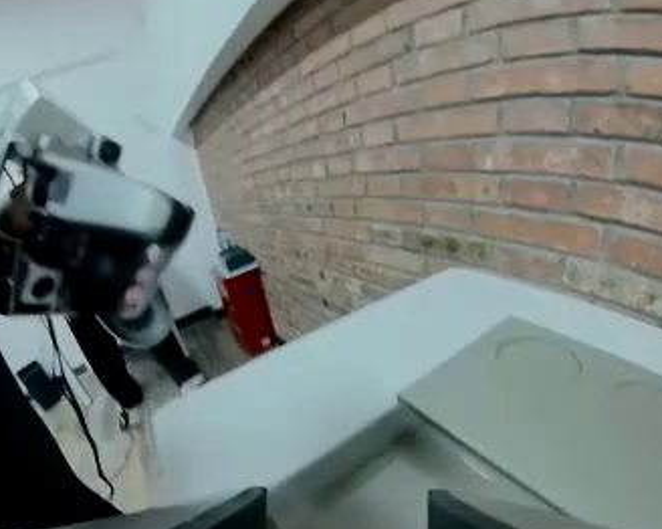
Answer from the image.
The estimated depth of the box seen at (382, 519) from the camera is 0.15 metres.
The point at (485, 275) lies at roughly 0.54 metres from the camera.
The point at (103, 122) sits 1.76 metres from the camera.
The point at (160, 89) is at a depth of 1.84 metres.
